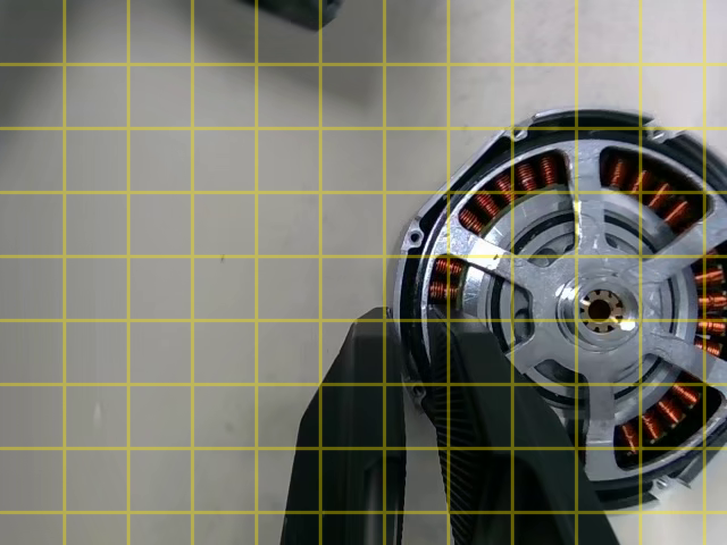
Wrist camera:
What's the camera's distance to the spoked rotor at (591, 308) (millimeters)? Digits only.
106
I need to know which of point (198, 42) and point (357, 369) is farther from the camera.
point (198, 42)
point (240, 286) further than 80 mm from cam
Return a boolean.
true
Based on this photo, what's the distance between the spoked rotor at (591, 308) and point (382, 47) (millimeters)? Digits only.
88
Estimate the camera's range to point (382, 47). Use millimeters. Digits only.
125
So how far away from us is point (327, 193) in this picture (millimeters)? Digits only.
121
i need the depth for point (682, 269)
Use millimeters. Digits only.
109
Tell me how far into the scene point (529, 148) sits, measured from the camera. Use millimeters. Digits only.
112
